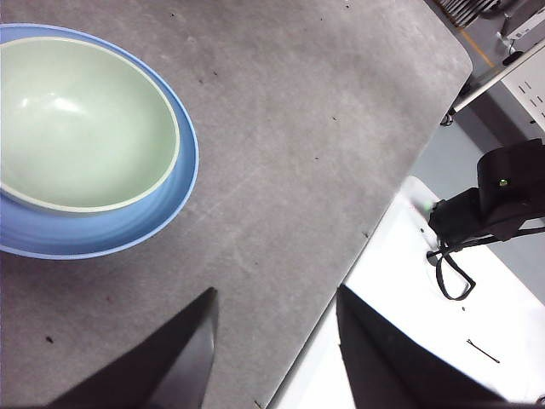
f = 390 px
Suppose another picture is butted against this photo's left edge. Is the pale mint-green round bowl at (89, 140) nearer that shared border than the opposite edge?
yes
Turned upside down by a half turn, would the image show the pale mint-green round bowl at (89, 140) in its right half?
yes
The blue plate at (31, 232) would fall on which page of a book spread, right or left, if the image is printed mirrored?
right
